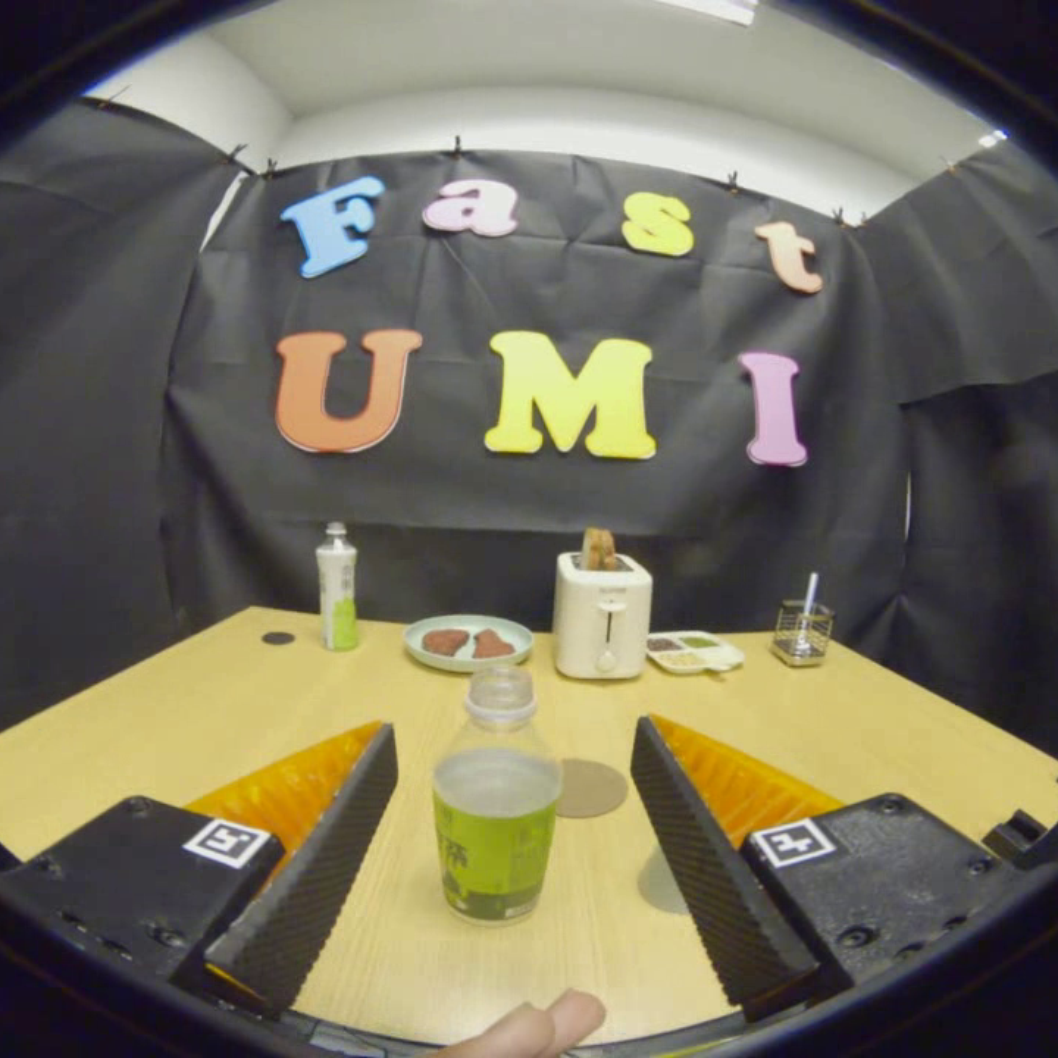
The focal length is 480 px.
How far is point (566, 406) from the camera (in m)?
0.92
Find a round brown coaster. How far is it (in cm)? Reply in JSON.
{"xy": [591, 788], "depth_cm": 36.0}
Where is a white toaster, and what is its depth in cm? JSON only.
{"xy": [603, 614], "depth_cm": 61.0}
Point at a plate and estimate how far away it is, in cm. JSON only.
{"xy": [468, 642], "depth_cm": 73.6}
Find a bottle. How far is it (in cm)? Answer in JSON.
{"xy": [495, 798], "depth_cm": 16.4}
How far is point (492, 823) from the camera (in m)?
0.16
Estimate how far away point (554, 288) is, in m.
0.90
